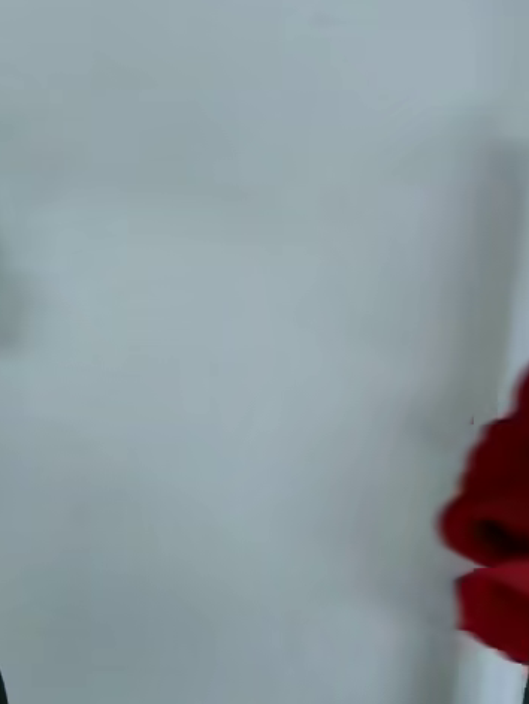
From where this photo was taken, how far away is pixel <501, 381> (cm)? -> Depth: 23.4 cm.
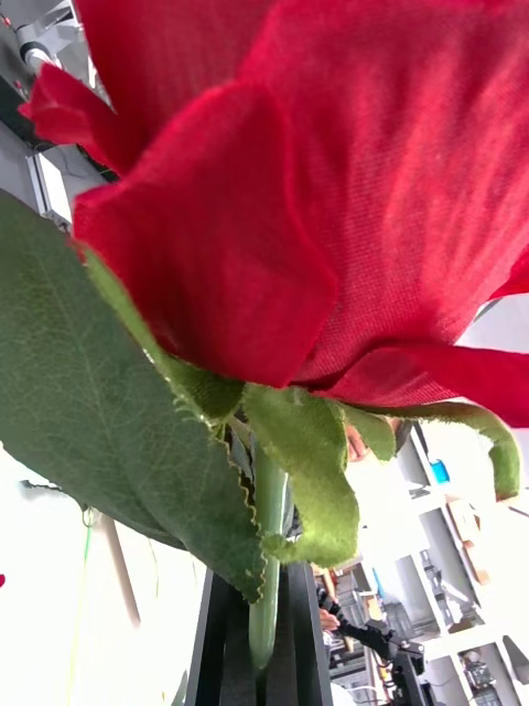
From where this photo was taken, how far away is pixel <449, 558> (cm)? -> Depth: 450.4 cm.
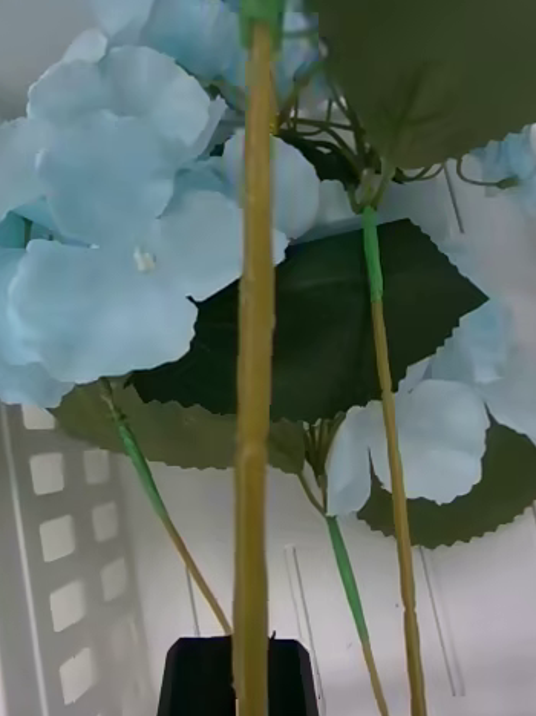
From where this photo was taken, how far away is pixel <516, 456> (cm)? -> Depth: 26.1 cm.
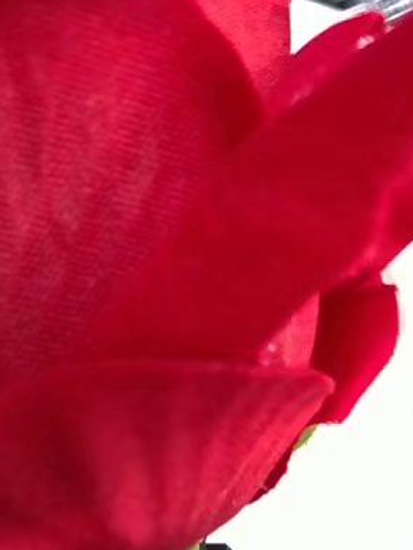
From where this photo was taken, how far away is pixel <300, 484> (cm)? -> Depth: 53.2 cm.
